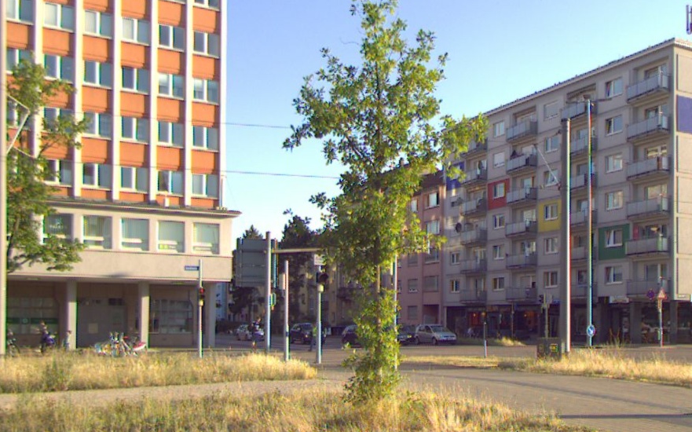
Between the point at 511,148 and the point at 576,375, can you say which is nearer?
the point at 576,375

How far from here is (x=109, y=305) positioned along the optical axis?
51.7m

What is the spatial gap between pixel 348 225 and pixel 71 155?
3869 centimetres

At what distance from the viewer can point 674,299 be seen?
2265 inches

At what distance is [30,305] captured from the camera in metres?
50.5

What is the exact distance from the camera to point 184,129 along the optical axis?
1908 inches

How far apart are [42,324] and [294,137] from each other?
37.8 m

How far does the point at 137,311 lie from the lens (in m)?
48.1

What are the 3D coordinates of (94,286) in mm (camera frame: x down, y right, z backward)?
(4436, -16164, -51233)

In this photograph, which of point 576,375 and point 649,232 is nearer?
point 576,375

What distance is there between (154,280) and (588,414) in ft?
149

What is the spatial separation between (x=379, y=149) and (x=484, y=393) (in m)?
4.83

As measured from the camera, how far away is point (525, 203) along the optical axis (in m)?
69.3

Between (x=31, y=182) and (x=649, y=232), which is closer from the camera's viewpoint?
(x=31, y=182)

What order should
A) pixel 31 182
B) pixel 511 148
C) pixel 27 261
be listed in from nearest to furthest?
pixel 31 182 → pixel 27 261 → pixel 511 148

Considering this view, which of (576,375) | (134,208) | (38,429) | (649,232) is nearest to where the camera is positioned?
(38,429)

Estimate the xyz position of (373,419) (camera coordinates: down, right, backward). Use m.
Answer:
(2.47, 0.34, -9.60)

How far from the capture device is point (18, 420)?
10.9 meters

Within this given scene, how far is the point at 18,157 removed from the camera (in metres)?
40.0

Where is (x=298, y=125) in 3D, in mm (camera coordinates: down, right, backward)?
(-1100, -588, -10193)

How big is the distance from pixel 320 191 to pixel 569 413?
185 inches

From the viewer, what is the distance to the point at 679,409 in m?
11.2

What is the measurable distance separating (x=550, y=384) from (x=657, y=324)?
4156cm
